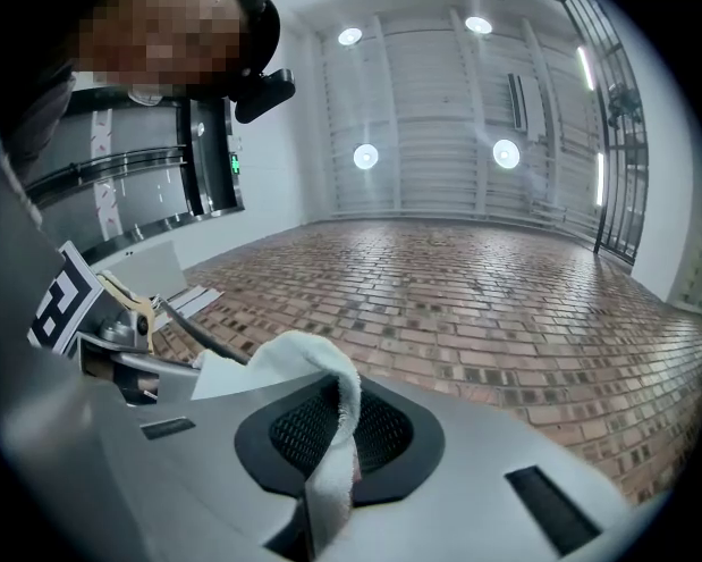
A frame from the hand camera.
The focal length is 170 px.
Input: If I'm looking through this camera, how far away is the point at (x=357, y=293)? No need to be exact. Don't use digits.
Output: Eighty-three centimetres.
Input: Estimate how far from the lens the point at (x=238, y=310) is. No need to be exact. Don't use digits.
Output: Seventy-six centimetres.
Input: am i right that the point at (x=402, y=183) is further from camera than the point at (x=438, y=233)
Output: Yes.
